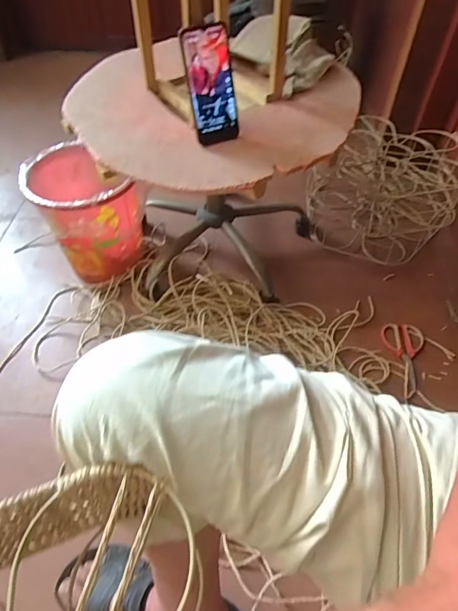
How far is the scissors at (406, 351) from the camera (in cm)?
88.4
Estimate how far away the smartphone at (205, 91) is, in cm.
63.7
